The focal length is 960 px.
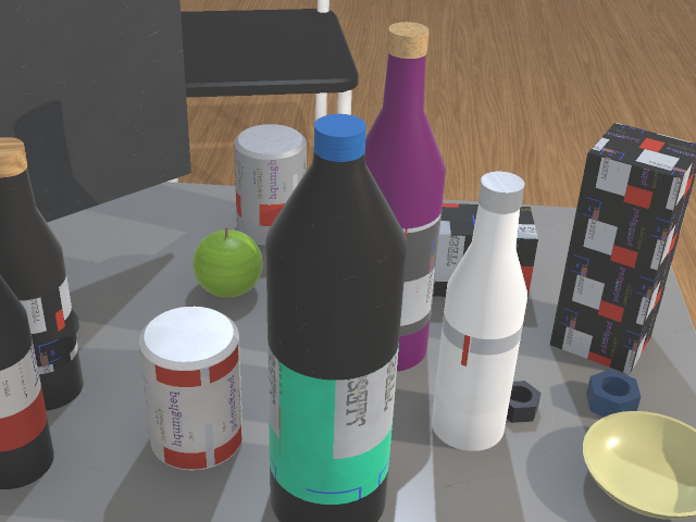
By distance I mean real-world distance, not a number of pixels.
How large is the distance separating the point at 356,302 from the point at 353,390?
70mm

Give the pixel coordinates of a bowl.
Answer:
[656,464]

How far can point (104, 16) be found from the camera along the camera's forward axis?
0.831 meters

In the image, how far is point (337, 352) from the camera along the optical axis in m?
0.591

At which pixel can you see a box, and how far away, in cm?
(623,244), 79.6 cm

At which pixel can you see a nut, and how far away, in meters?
(612, 393), 0.832 meters

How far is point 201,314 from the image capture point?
2.384 ft

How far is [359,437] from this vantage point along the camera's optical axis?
0.637 m

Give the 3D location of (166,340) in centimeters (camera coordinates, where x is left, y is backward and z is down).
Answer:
(13.3, -70.0, 5.9)

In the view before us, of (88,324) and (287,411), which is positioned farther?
(88,324)

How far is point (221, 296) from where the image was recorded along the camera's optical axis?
2.999 feet

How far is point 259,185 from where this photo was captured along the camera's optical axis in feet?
3.154

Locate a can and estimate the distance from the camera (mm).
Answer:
(265,175), 954 mm

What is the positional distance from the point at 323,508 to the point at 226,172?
192.6 cm

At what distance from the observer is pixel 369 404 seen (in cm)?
62.5

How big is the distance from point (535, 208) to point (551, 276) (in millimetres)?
135

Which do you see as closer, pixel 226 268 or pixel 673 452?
pixel 673 452

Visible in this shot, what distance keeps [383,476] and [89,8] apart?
0.466 metres

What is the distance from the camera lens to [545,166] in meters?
2.610

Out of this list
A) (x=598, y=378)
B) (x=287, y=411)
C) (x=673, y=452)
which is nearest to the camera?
(x=287, y=411)

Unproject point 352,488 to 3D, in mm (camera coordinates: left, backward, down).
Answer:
(-3, -664, 158)
